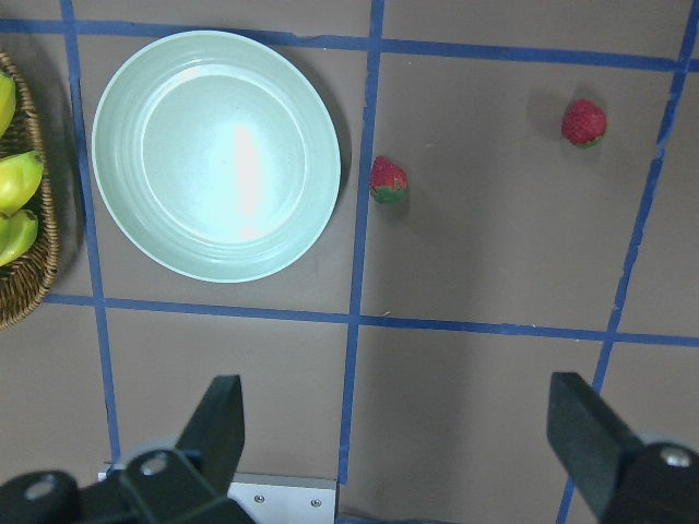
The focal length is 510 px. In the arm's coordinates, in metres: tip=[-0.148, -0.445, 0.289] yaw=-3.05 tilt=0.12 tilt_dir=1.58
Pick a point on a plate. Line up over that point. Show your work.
Plate: at (216, 152)
Where the gripper would land: (383, 203)
Error right in the image ~ -0.136 m
Error up in the image ~ 0.041 m
Image right, in the arm's axes = (cos(yaw), sin(yaw)) = (cos(-3.05), sin(-3.05)) = (-0.996, -0.091)
Image up, in the arm's axes = (-sin(yaw), cos(yaw)) = (0.091, -0.996)
Move = error right * image right + error up * image up = -0.136 * (-0.996, -0.091) + 0.041 * (0.091, -0.996) = (0.139, -0.028) m
Goal = tip + move = (-0.148, -0.445) + (0.139, -0.028) = (-0.009, -0.473) m
Length of the move = sqrt(0.139**2 + (-0.028)**2) = 0.142 m
Lined up before the move (within 0.02 m)? 0.142 >= 0.02, so no
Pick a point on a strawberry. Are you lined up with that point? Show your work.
Strawberry: at (583, 128)
Where the gripper would land: (383, 203)
Error right in the image ~ 0.150 m
Error up in the image ~ 0.058 m
Image right, in the arm's axes = (cos(yaw), sin(yaw)) = (cos(-3.05), sin(-3.05)) = (-0.996, -0.091)
Image up, in the arm's axes = (-sin(yaw), cos(yaw)) = (0.091, -0.996)
Move = error right * image right + error up * image up = 0.150 * (-0.996, -0.091) + 0.058 * (0.091, -0.996) = (-0.144, -0.071) m
Goal = tip + move = (-0.148, -0.445) + (-0.144, -0.071) = (-0.292, -0.516) m
Length of the move = sqrt((-0.144)**2 + (-0.071)**2) = 0.161 m
Lined up (within 0.02 m)? 0.161 >= 0.02, so no
